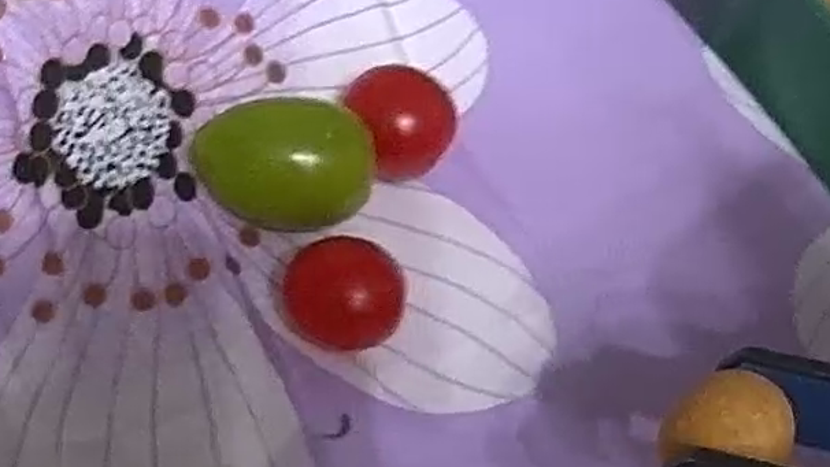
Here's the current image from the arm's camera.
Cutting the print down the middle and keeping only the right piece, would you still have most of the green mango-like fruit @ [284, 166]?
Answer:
no
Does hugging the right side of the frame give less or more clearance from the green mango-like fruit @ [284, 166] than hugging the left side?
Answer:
more
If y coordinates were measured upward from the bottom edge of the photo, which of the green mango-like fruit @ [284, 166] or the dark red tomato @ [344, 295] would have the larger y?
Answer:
the green mango-like fruit
